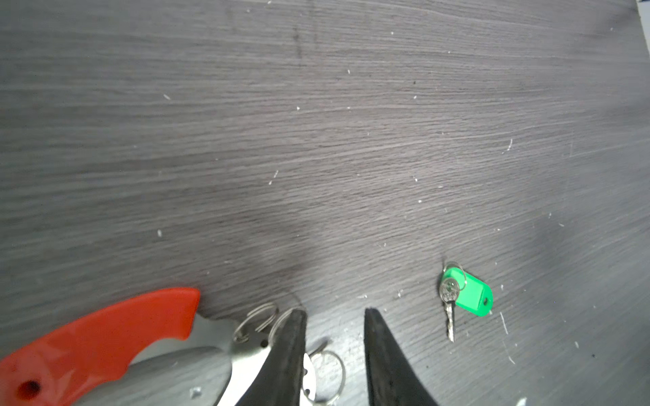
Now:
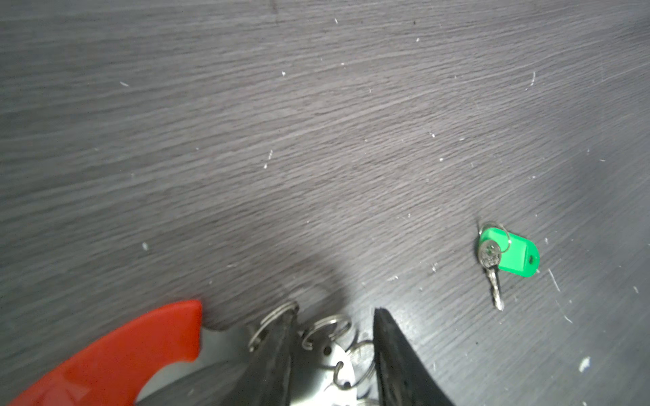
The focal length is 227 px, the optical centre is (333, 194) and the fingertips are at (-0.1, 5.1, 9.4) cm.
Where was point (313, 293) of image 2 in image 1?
[292, 298]
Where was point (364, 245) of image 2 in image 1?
[342, 263]
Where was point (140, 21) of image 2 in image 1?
[188, 48]
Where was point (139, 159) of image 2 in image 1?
[168, 160]
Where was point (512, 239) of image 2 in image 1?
[468, 280]
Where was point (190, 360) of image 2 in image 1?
[182, 338]
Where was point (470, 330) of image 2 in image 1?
[423, 354]
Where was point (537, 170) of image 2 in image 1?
[502, 224]
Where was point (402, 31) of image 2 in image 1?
[403, 88]
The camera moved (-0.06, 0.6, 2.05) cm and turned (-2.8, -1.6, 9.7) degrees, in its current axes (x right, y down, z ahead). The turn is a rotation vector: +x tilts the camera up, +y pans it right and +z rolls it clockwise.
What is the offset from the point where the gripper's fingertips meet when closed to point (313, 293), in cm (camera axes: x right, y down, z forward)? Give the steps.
Same point in image 1: (292, 298)
Lens distortion: small
Without the rotation = (292, 298) rotated by (2.8, 1.6, -9.7) degrees = (316, 289)
Parallax in y = 289 - 293 = -4 px, too small to triangulate
Estimated depth ≈ 10.8 cm
Right of the camera ≈ -0.9 cm
Down from the camera ≈ 4.4 cm
Offset = (right, down, depth) - fingertips = (-0.9, 4.4, 10.8) - (-0.1, 5.1, 9.4) = (-0.8, -0.7, 1.4) cm
Is that point where the fingertips would close? no
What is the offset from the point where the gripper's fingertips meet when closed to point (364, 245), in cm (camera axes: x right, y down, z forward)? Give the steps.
Same point in image 1: (342, 263)
Lens distortion: small
Without the rotation = (342, 263) rotated by (2.8, 1.6, -9.7) degrees = (359, 248)
Parallax in x = 359 - 364 = -5 px, too small to triangulate
Estimated depth ≈ 11.8 cm
Right of the camera ≈ 1.6 cm
Down from the camera ≈ 2.5 cm
Offset = (right, down, depth) - fingertips = (1.6, 2.5, 11.8) - (-0.1, 5.1, 9.4) = (1.7, -2.6, 2.4) cm
Is that point where the fingertips would close? no
